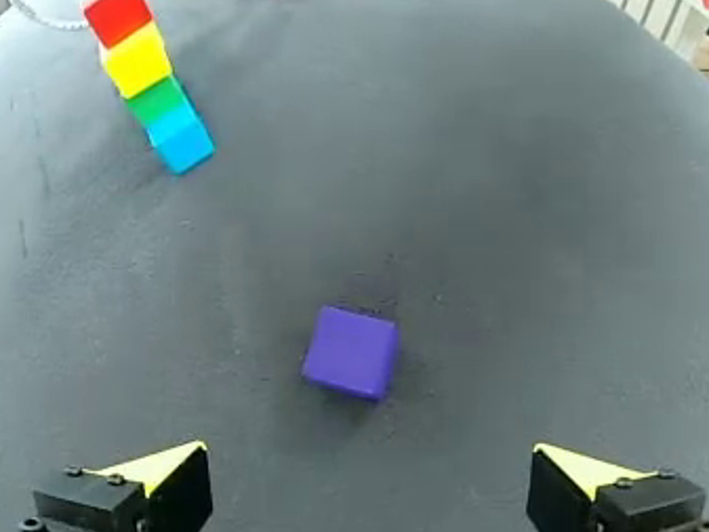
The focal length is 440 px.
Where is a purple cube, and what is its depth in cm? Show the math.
Location: (354, 348)
Endpoints: (312, 343), (392, 363)
Size in the image = sqrt((392 - 312)^2 + (363 - 343)^2) = 82 px
Real size: about 3.3 cm
Depth = focal length * real size / size in the image = 440 * 3.3 / 82 = 17.7 cm
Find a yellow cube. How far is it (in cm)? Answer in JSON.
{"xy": [133, 64], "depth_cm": 18.5}
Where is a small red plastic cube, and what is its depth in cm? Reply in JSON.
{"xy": [116, 7], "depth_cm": 16.0}
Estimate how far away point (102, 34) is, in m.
0.166
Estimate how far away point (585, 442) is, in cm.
17.5
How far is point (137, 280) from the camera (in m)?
0.230
